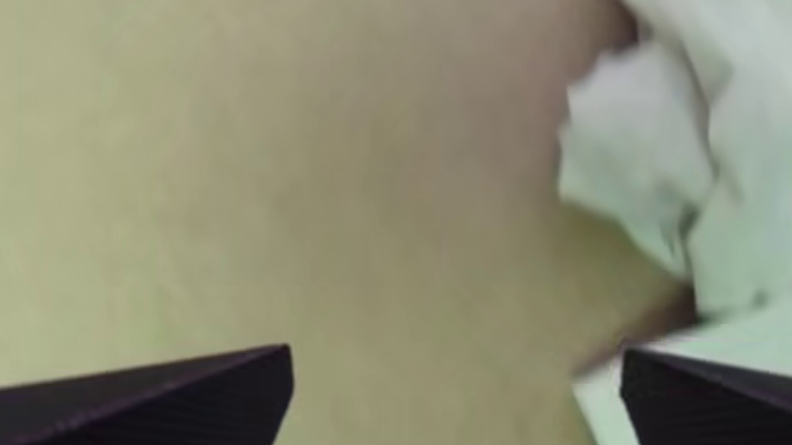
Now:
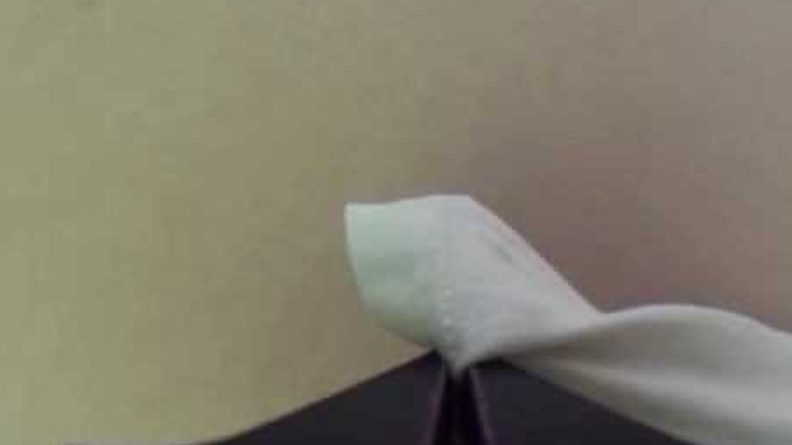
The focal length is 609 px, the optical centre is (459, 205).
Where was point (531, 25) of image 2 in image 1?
out of view
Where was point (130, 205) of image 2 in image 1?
out of view
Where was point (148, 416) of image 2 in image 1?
[18, 111]
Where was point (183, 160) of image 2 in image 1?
out of view
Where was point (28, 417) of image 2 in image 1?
out of view
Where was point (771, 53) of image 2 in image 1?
out of view
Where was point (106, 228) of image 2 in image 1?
out of view
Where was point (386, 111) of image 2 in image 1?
out of view
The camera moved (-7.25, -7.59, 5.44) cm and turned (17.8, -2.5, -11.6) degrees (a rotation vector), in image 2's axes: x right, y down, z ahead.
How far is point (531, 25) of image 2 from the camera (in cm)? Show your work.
In image 1: out of view, so can't triangulate
Estimated depth ≈ 30.3 cm
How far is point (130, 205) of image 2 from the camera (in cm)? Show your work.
In image 1: out of view, so can't triangulate
Estimated depth ≈ 19.3 cm
